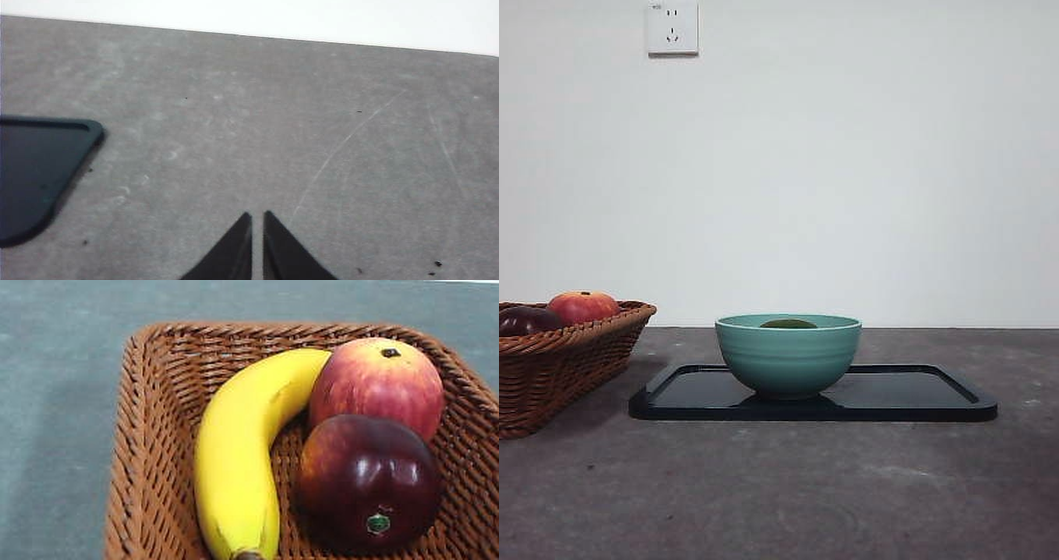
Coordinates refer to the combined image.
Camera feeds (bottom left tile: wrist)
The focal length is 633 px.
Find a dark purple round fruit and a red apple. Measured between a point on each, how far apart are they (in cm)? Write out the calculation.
Dark purple round fruit: pixel (368, 483), depth ≈ 27.0 cm
Red apple: pixel (378, 381), depth ≈ 31.8 cm
Offset in the image plane ≈ 5.2 cm
Depth offset = 31.8 - 27.0 = 4.8 cm
Distance = sqrt(offset in the image plane^2 + depth offset^2) = sqrt(5.2^2 + 4.8^2) = 7.1 cm
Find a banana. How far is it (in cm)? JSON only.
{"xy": [242, 454], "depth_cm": 29.5}
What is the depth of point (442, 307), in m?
0.637
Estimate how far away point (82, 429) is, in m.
0.399
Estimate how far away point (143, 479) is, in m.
0.261
